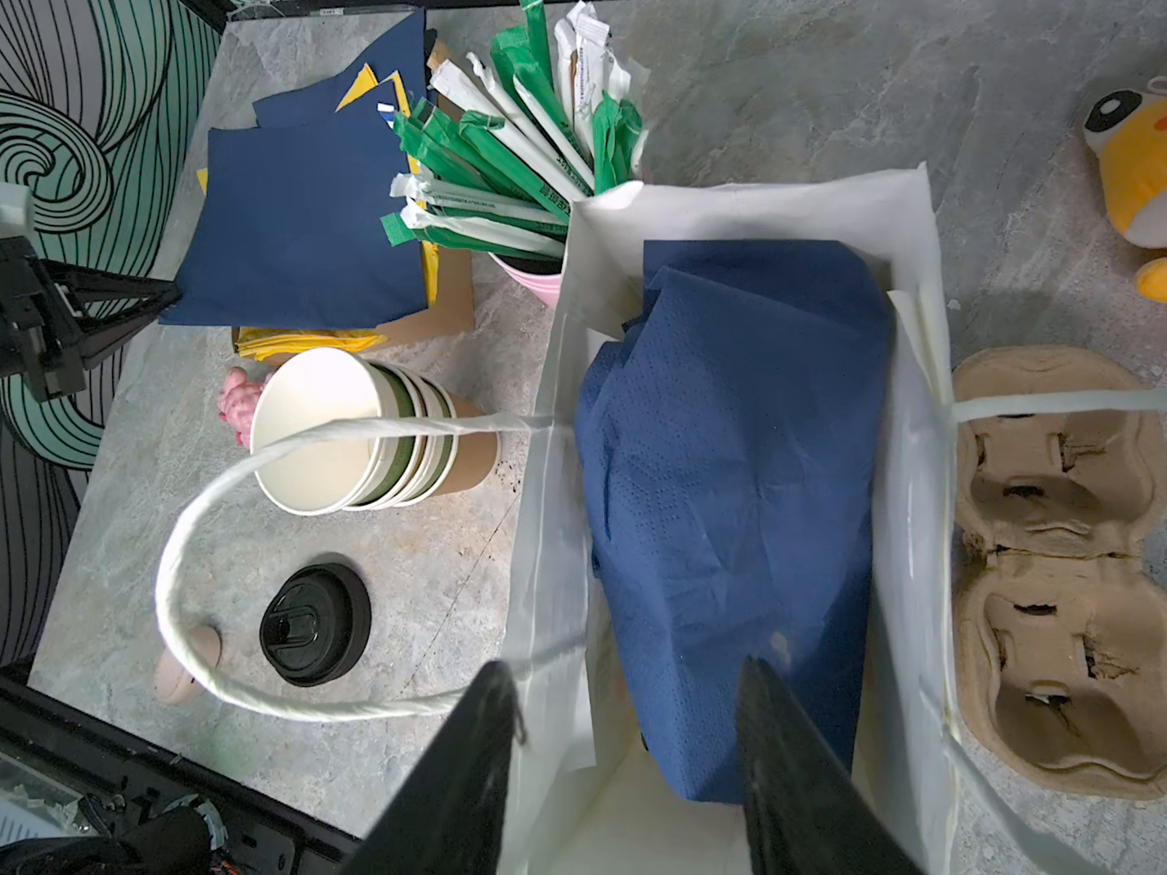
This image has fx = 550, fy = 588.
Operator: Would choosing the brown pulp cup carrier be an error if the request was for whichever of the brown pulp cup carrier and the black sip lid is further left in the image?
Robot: yes
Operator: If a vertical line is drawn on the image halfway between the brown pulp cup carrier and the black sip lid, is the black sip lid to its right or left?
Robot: left
